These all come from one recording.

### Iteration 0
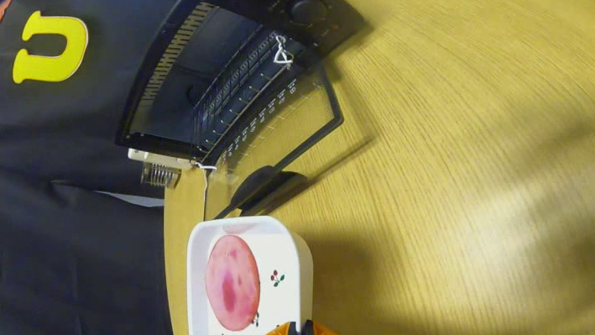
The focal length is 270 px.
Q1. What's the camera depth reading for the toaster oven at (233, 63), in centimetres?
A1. 45

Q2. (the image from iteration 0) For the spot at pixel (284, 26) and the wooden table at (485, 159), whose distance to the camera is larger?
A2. spot at pixel (284, 26)

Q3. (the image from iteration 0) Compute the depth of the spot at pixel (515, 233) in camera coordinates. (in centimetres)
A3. 12


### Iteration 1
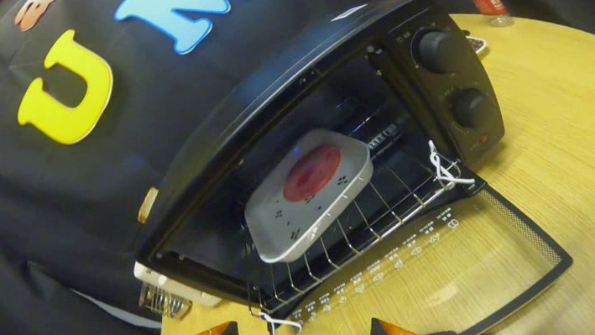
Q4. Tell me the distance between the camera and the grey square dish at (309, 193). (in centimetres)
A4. 27

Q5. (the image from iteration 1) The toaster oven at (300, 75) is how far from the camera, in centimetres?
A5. 16

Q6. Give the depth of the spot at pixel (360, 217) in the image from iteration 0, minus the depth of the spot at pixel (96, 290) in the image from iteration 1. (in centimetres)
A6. -40

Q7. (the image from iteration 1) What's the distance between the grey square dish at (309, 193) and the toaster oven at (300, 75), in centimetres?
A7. 14

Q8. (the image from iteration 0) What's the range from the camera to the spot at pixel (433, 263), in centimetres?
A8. 16

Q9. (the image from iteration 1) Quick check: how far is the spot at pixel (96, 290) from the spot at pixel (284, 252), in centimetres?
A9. 82

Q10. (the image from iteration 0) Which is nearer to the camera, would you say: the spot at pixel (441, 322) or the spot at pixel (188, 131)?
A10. spot at pixel (441, 322)

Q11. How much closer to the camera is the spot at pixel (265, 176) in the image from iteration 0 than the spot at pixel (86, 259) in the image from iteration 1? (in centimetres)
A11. 35

